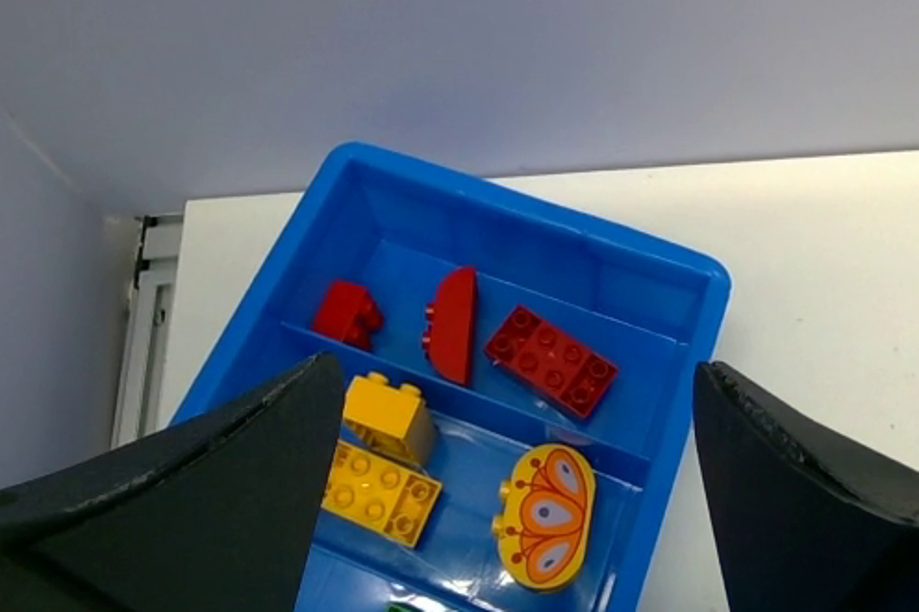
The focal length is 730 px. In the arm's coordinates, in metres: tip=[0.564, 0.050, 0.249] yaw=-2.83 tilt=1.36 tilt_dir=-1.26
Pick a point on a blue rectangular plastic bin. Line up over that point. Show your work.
Blue rectangular plastic bin: at (528, 204)
Where the gripper would land: (532, 525)
Gap right in the picture: about -0.003 m
Gap up in the picture: about 0.137 m
Picture right, in the arm's axes = (cos(yaw), sin(yaw)) = (cos(-2.83), sin(-2.83)) = (-0.952, -0.307)
Picture up, in the arm's axes = (-sin(yaw), cos(yaw)) = (0.307, -0.952)
Move = gap right * picture right + gap up * picture up = -0.003 * (-0.952, -0.307) + 0.137 * (0.307, -0.952) = (0.045, -0.130) m
Goal = tip + move = (0.564, 0.050) + (0.045, -0.130) = (0.609, -0.080) m
Length of the move = sqrt(0.045^2 + (-0.130)^2) = 0.138 m
Lined up to begin with (within 0.02 m)? 0.138 >= 0.02, so no
